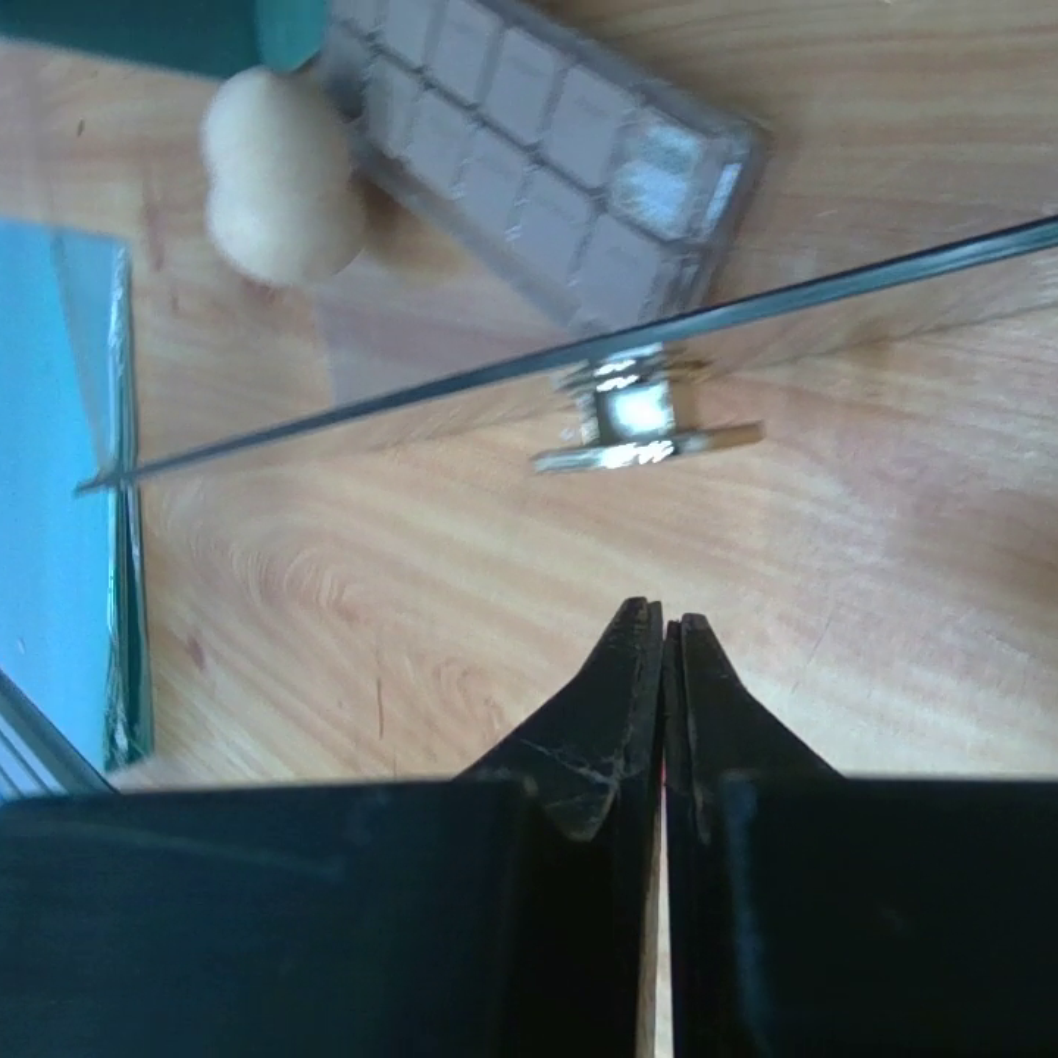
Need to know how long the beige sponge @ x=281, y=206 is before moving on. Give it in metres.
0.050m
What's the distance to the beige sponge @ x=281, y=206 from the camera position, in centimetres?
22.8cm
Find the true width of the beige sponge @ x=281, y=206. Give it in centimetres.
3.5cm
